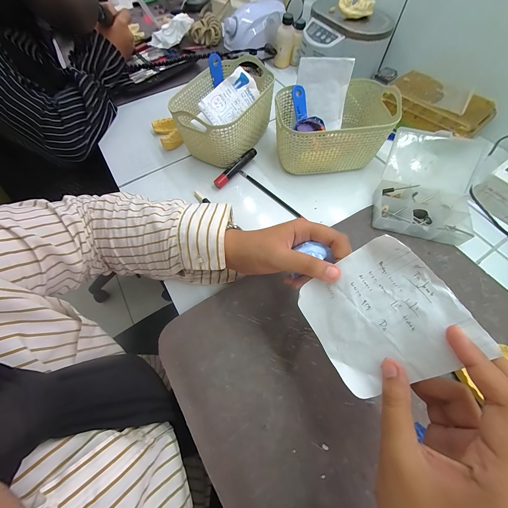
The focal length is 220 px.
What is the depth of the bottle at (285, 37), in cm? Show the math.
Edges: (288, 12), (281, 69)
Actual size ≈ 12.3 cm
Size in pixels = √((288 − 281)² + (69 − 12)²) = 57 px
Depth = focal length × actual size ÷ size in pixels = 220 × 12.3 ÷ 57 = 47.5 cm
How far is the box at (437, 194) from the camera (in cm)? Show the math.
Edges: (438, 132), (419, 238)
Actual size ≈ 15.1 cm
Size in pixels = √((438 − 419)² + (238 − 132)²) = 108 px
Depth = focal length × actual size ÷ size in pixels = 220 × 15.1 ÷ 108 = 30.8 cm
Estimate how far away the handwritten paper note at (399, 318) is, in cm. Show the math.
Edges: (371, 240), (455, 371)
Actual size ≈ 12.3 cm
Size in pixels = √((455 − 371)² + (371 − 240)²) = 156 px
Depth = focal length × actual size ÷ size in pixels = 220 × 12.3 ÷ 156 = 17.3 cm
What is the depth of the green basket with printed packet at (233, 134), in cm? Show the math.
Edges: (184, 145), (272, 73)
Actual size ≈ 19.2 cm
Size in pixels = √((272 − 184)² + (145 − 73)²) = 114 px
Depth = focal length × actual size ÷ size in pixels = 220 × 19.2 ÷ 114 = 37.1 cm
